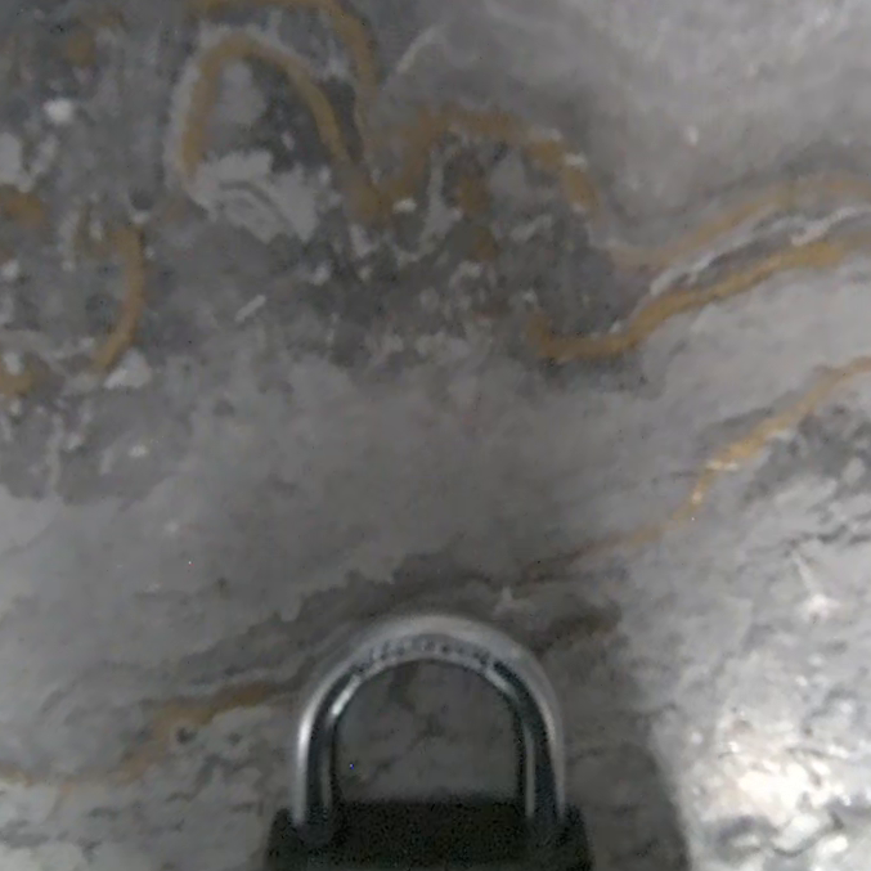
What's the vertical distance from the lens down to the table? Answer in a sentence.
It's 0.081 metres up.
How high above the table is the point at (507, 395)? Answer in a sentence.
It's 0.000 metres up.
